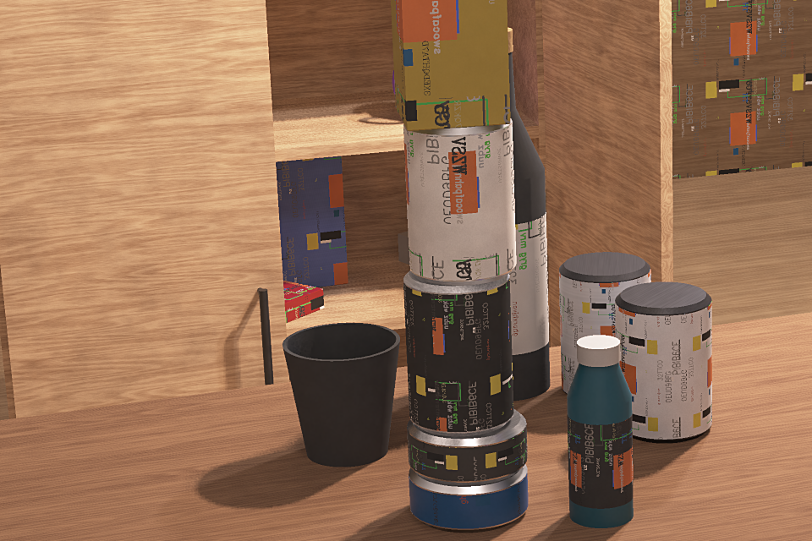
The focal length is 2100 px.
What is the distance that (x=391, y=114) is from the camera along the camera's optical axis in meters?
2.697

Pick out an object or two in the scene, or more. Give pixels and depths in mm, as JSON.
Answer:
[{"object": "cup", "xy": [343, 390], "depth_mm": 1575}]

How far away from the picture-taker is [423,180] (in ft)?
4.643

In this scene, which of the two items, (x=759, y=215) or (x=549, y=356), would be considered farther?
(x=759, y=215)

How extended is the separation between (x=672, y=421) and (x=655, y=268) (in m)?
0.740

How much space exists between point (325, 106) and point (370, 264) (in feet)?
0.777

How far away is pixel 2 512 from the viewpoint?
1.548 metres

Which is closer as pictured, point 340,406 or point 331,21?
point 340,406

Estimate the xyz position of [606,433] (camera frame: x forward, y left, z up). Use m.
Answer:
(1.454, -0.139, -0.113)

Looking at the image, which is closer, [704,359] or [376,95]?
[704,359]

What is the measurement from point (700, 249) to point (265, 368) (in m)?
2.103

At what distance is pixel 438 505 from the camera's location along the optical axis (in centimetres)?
147.4

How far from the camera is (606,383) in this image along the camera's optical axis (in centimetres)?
145.0

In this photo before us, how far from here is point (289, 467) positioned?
1.607m

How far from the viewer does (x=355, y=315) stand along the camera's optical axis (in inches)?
104.25

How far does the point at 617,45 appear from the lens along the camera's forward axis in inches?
92.69

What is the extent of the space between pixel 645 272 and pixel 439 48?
38.1 centimetres

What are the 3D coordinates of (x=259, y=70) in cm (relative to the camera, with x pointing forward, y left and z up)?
(249.5, 17.4, 23.7)
